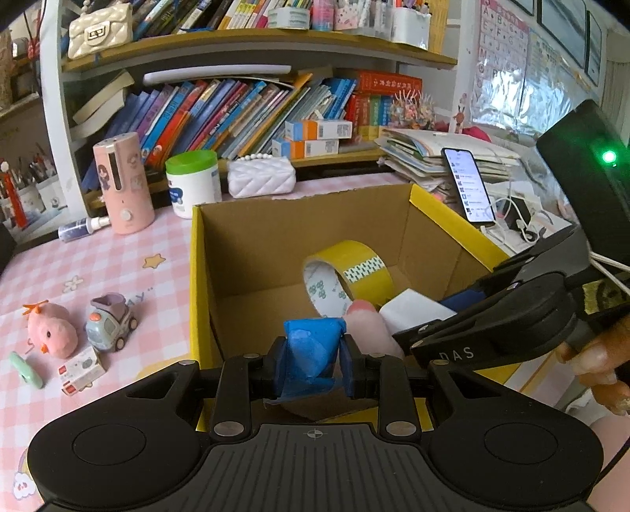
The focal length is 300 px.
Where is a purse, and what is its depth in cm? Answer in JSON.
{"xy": [261, 177], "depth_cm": 51.7}
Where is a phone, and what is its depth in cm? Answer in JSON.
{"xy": [468, 184], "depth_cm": 49.1}
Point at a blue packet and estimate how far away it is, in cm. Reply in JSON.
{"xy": [310, 356], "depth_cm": 14.0}
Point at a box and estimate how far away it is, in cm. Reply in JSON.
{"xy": [195, 275], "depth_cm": 17.9}
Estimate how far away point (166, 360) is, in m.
0.26
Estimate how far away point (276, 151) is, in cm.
62.7
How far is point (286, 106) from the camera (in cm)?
60.0
